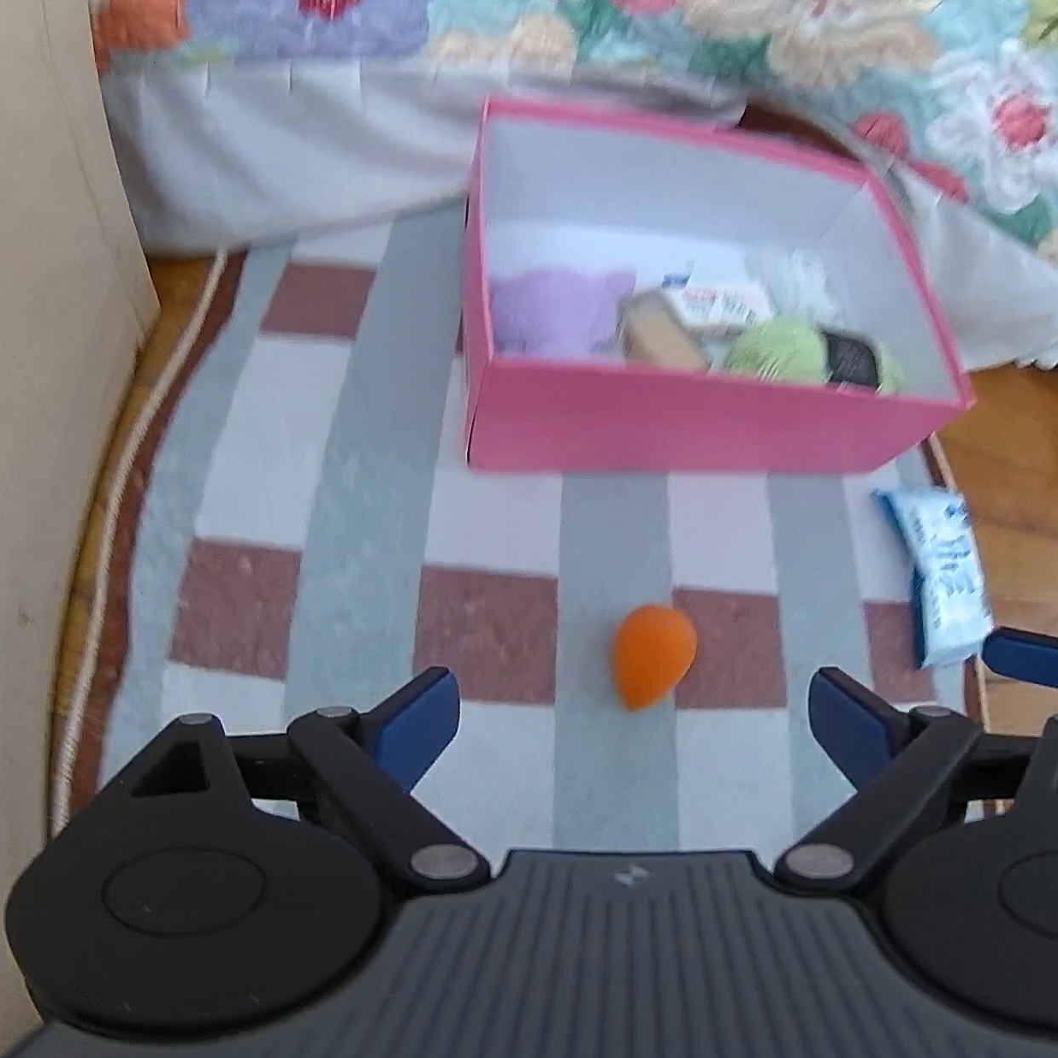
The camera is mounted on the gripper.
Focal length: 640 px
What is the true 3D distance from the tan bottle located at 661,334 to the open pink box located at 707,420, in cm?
Best guess: 9.1 centimeters.
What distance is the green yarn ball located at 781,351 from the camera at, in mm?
Roughly 363 millimeters from the viewpoint.
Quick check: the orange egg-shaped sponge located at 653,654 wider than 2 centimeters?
Yep.
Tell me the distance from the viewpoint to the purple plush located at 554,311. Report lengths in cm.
The camera is 35.8 centimeters from the purple plush located at 554,311.
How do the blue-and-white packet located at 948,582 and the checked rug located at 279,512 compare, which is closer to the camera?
That would be the checked rug.
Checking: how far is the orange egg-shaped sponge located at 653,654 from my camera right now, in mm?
Maybe 306 millimeters.
